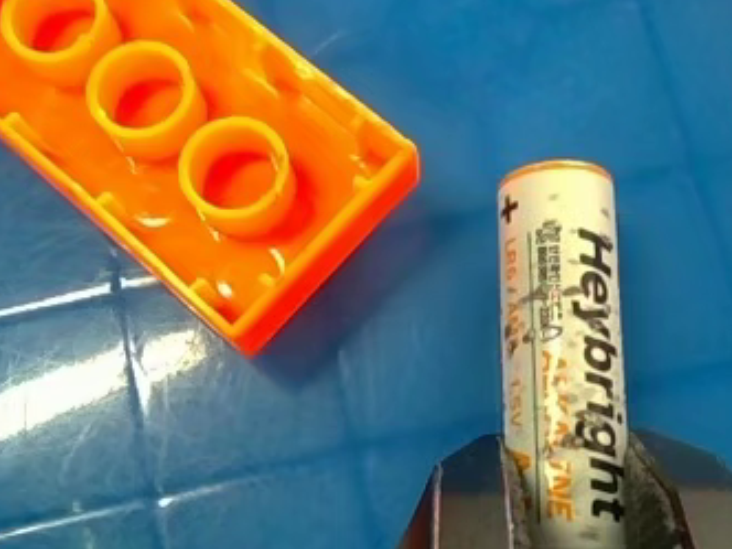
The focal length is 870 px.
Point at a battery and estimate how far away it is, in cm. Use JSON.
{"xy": [563, 347], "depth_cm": 9.9}
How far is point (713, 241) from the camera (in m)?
0.121
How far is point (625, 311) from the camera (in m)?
0.118
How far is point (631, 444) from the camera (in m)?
0.092
